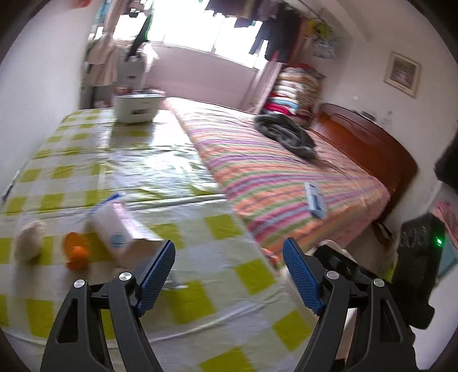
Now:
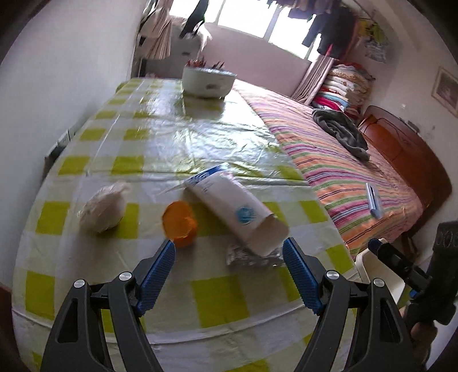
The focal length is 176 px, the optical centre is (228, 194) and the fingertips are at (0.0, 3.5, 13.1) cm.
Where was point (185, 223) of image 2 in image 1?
[73, 251]
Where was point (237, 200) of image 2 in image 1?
[113, 228]
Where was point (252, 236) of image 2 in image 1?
[124, 260]
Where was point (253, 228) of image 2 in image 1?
[122, 253]
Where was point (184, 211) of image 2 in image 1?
[77, 240]
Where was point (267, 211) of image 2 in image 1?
[140, 236]
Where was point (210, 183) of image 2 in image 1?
[101, 214]
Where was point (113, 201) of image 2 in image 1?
[28, 236]
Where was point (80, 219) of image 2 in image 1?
[14, 251]
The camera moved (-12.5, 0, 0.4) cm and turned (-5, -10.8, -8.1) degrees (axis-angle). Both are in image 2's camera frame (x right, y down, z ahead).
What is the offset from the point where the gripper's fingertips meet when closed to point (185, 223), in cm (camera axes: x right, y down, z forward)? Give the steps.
Same point in image 1: (73, 251)
Lens distortion: too large to triangulate
Estimated depth: about 18.3 cm
Right of the camera: about -4.7 cm
Down from the camera: about 3.1 cm
From the fingertips = (right, down, depth) - fingertips = (-4.7, 3.1, 18.3) - (0.0, 3.5, 13.1) = (-4.7, -0.4, 5.2) cm
Between the fingers? no
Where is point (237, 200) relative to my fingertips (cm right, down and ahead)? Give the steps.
Same point in image 1: (113, 228)
Lens distortion: too large to triangulate
Estimated depth: about 21.4 cm
Right of the camera = (x - centre x) * depth / focal length = (237 - 228) * 21.4 / 176 = 1.1 cm
Down from the camera = (y - centre y) * depth / focal length = (200 - 194) * 21.4 / 176 = 0.7 cm
From the fingertips = (right, down, depth) - fingertips = (1.1, 0.7, 21.4) - (0.0, 3.5, 13.1) = (1.1, -2.8, 8.3) cm
Between the fingers? no
